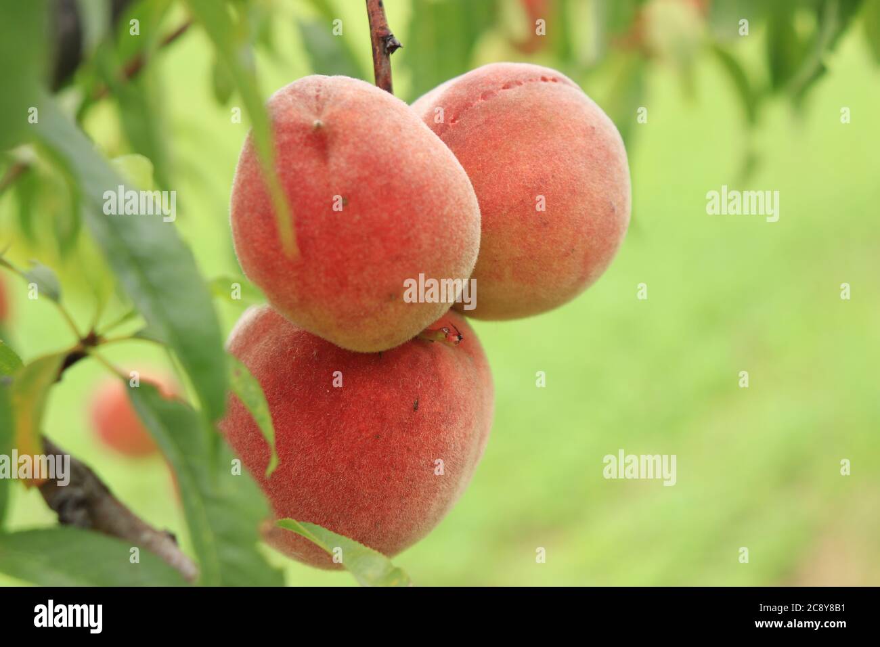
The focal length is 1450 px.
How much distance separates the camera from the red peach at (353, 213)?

0.376 m

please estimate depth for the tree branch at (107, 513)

0.424 m

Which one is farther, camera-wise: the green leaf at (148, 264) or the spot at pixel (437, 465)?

The spot at pixel (437, 465)

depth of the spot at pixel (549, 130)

0.440 m

